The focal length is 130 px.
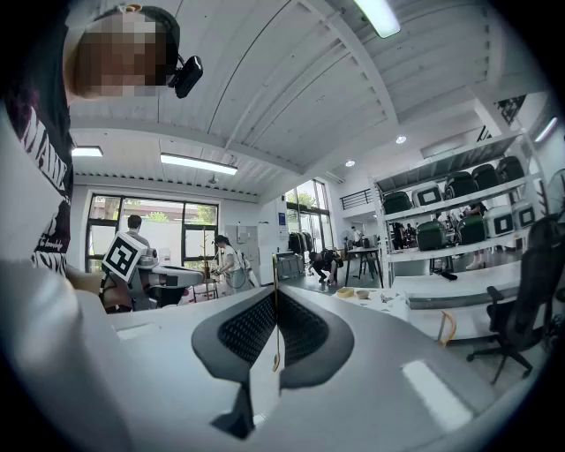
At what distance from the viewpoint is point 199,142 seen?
1.47 m

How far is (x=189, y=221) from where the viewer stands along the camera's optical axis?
3080mm

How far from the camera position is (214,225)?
344.4 cm

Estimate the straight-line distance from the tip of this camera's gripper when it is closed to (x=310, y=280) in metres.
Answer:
3.51

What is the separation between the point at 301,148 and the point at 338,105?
37.17 inches

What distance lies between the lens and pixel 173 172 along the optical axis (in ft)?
7.39

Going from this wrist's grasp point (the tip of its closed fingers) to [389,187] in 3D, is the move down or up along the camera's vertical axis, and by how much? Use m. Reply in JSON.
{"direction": "up", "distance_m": 0.510}

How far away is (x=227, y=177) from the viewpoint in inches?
111.20

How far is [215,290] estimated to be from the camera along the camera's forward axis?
2508mm

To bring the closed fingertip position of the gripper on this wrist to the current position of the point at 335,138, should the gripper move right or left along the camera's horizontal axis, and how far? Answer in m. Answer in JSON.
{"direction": "right", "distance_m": 0.884}

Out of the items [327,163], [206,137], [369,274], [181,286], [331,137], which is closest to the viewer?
[181,286]

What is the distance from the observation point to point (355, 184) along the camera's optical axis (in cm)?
650.9

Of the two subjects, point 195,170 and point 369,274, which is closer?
point 195,170

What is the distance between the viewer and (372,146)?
1.65 m

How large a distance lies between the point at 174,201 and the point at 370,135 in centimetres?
439.4

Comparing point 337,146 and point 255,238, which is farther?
point 255,238

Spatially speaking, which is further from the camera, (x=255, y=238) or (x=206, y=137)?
(x=255, y=238)

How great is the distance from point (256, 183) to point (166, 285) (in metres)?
3.31

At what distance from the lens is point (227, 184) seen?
3.15 m

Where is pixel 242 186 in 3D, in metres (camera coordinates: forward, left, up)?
(3.386, 1.046, 0.970)

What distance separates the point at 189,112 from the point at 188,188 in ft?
7.08

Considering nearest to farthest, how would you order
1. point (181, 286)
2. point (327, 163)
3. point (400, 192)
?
point (181, 286) < point (400, 192) < point (327, 163)

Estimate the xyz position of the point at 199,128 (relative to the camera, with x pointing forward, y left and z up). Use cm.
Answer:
(141.6, 111.1, 128.9)

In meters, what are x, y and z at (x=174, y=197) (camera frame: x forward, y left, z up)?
(2.764, 2.671, 0.648)

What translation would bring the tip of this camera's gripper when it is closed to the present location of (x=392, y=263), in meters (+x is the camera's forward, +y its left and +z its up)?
(1.340, -1.485, -0.485)

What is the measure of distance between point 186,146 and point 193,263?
2699 mm

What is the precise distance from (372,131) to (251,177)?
256.6cm
